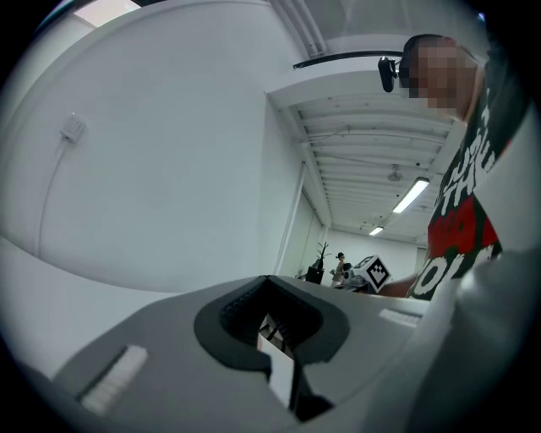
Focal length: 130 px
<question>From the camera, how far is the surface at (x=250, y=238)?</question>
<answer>109.8 centimeters</answer>
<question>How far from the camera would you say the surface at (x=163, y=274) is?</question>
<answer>52.1 centimeters</answer>
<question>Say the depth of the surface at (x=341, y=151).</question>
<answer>165.5 centimeters</answer>
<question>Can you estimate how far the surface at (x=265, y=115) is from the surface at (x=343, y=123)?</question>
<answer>99.5 centimeters</answer>
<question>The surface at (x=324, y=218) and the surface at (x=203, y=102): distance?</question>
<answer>422.8 centimeters</answer>
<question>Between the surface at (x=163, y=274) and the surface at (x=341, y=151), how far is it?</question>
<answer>237.7 centimeters</answer>
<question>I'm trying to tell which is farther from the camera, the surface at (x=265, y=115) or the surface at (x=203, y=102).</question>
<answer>the surface at (x=265, y=115)</answer>
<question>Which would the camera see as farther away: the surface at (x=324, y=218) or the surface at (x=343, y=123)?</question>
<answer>the surface at (x=324, y=218)</answer>
